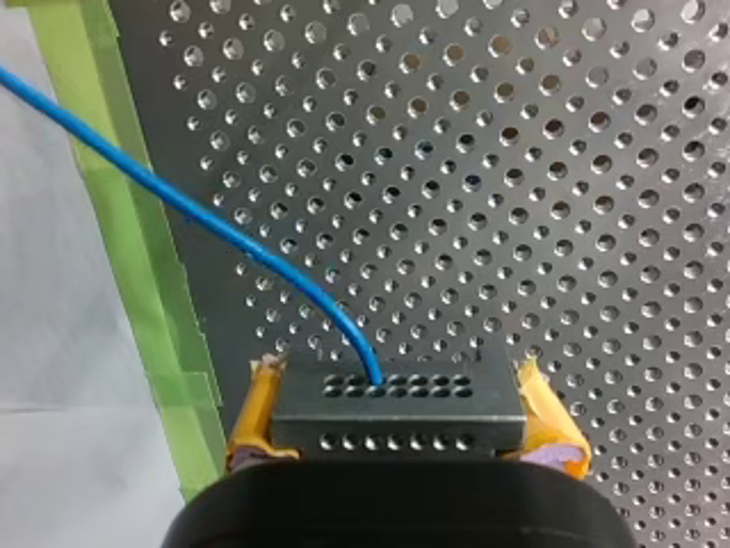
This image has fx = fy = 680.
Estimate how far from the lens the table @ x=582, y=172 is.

12.7 in.

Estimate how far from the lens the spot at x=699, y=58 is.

11.7 in.

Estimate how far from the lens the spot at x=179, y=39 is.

12.9 in.

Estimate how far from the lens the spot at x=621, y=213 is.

13.0 in.

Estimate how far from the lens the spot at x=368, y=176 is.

13.6 in.

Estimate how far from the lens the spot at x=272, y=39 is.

12.6 in.

